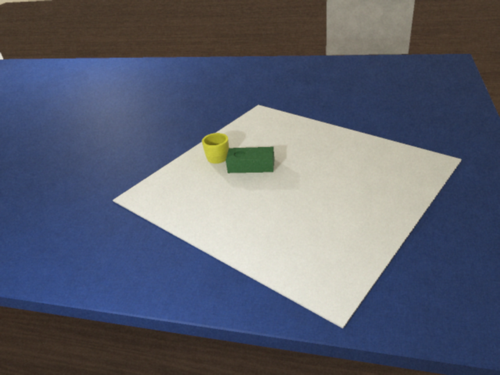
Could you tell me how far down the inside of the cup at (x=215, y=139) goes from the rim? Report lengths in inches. 1.3 inches
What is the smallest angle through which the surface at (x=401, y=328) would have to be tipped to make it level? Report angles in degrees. 0°
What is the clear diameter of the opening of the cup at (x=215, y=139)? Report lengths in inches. 1.7 inches
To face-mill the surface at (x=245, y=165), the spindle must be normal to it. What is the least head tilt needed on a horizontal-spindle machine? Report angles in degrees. 0°
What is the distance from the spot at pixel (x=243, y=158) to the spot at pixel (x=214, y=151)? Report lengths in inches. 2.5 inches
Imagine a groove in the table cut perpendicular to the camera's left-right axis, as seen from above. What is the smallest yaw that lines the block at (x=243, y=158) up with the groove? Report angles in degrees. 80°
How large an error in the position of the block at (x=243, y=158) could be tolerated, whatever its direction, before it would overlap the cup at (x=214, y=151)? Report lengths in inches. 0.2 inches
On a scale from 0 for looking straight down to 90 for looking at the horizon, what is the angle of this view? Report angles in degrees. 53°
